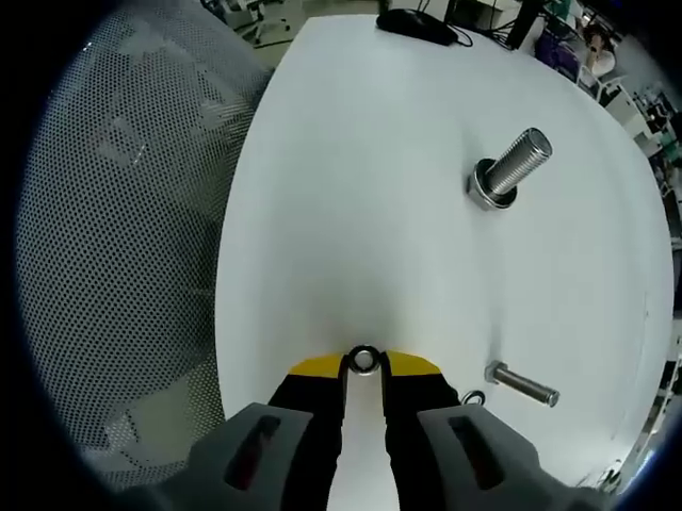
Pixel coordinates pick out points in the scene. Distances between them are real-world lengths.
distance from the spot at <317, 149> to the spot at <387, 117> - 62 mm.
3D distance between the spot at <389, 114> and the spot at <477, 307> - 156 mm.
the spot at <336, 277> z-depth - 131 mm.
